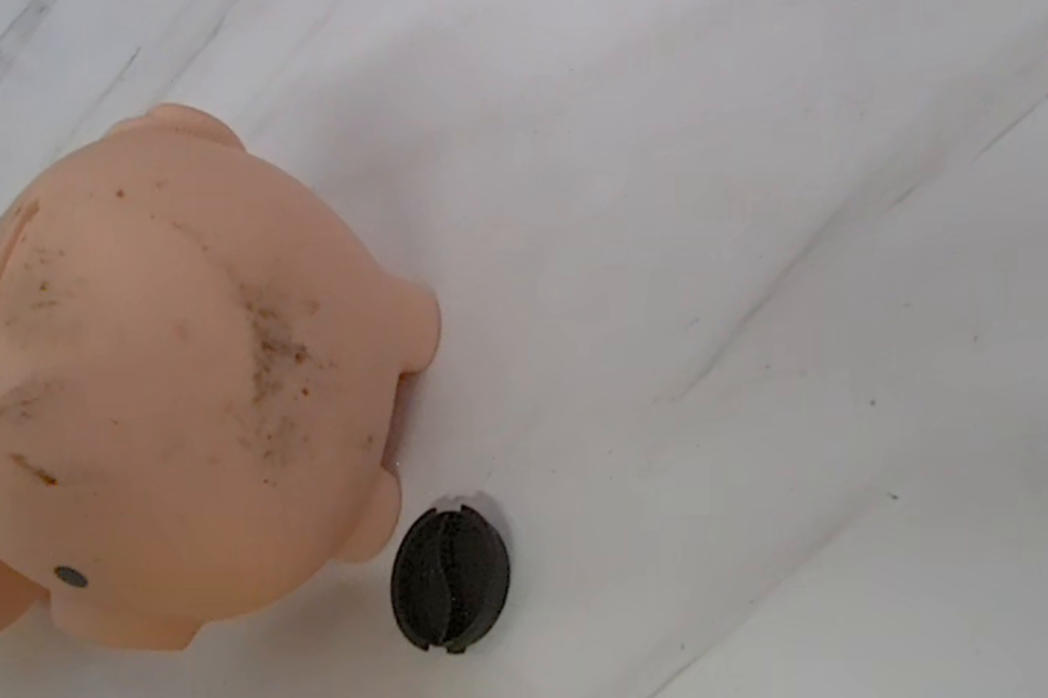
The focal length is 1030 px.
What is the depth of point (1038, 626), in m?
0.188
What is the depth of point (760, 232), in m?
0.240
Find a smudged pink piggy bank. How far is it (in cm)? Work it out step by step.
Pixel: (153, 397)
Edge pixels: (25, 576), (335, 216)
Apparent size = √((335 − 25)² + (576 − 216)²) = 475 px
Actual size ≈ 10.4 cm
Depth = focal length × actual size ÷ apparent size = 1030 × 10.4 ÷ 475 = 22.6 cm
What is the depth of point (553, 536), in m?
0.253
